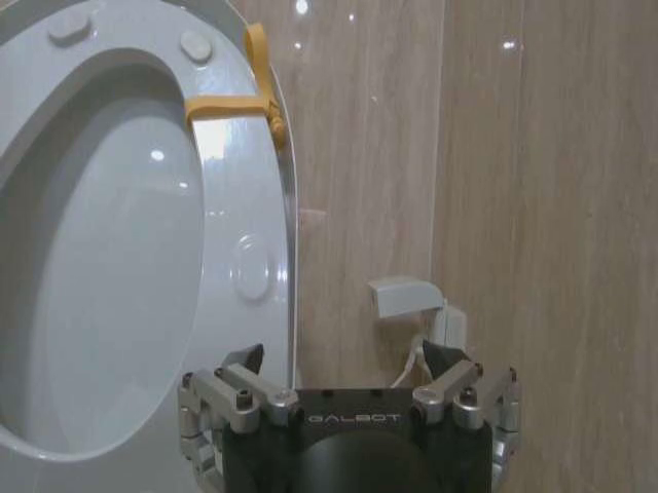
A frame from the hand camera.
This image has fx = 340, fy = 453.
[request] Check if the spot at 585,308 is closer to camera than the spot at 304,191. (yes/no)
[reply] Yes
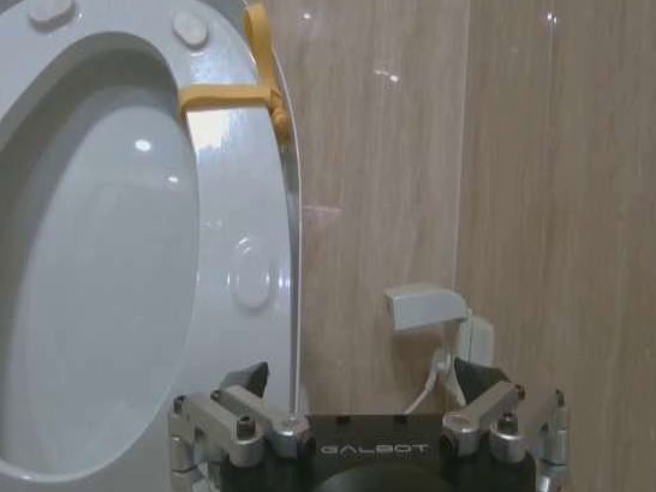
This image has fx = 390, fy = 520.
[request] Check if the spot at 160,120 is closer to camera than the spot at 471,427. (yes/no)
[reply] No
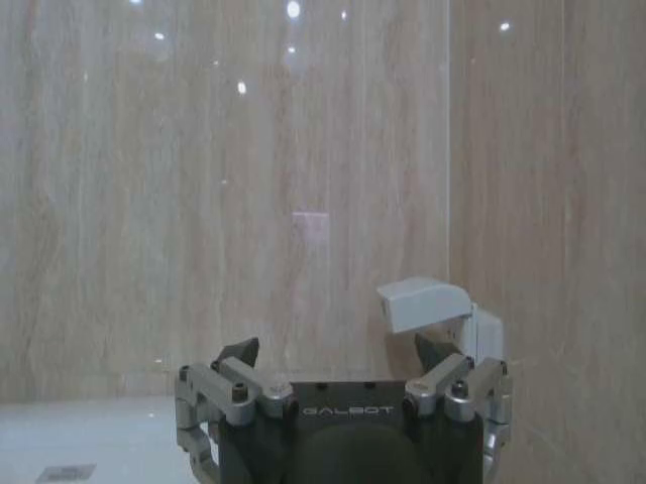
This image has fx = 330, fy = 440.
[request] Check if the spot at 393,275 is closer to camera than the spot at 510,71. (yes/no)
[reply] No
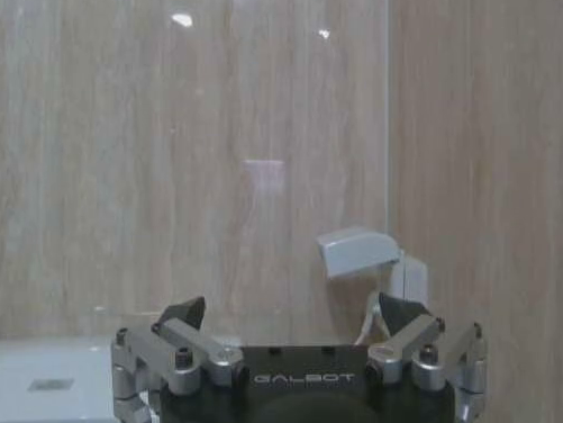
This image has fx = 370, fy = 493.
[request] Check if the spot at 218,403 is closer to camera than the spot at 219,50. (yes/no)
[reply] Yes
